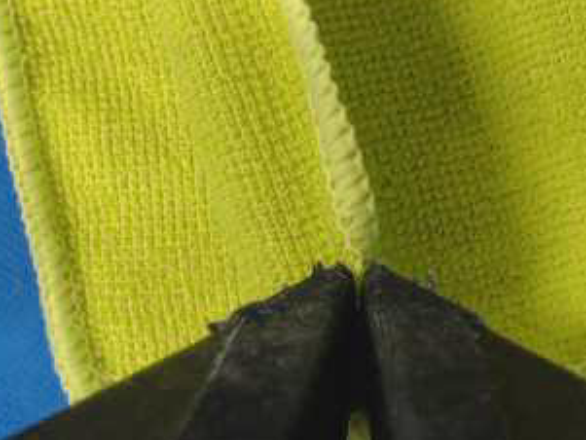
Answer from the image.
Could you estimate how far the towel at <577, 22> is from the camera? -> 19 centimetres.
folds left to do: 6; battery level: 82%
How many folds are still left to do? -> There are 6 folds left to do.
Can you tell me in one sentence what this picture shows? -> A close-up of a black two-fingered gripper at the stitched edge of a yellow-green woven cloth, with a bit of blue surface visible at the left.
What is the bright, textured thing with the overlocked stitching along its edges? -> It is a yellow-green cloth, like a cleaning towel.
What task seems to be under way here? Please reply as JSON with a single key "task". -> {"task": "grasping or handling a yellow-green cloth by its stitched edge"}
